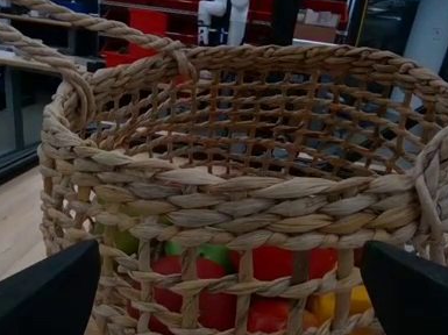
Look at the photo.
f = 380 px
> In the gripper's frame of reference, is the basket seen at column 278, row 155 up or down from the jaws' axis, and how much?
0.041 m down
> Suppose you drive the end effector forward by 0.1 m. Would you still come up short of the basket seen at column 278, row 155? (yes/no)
yes
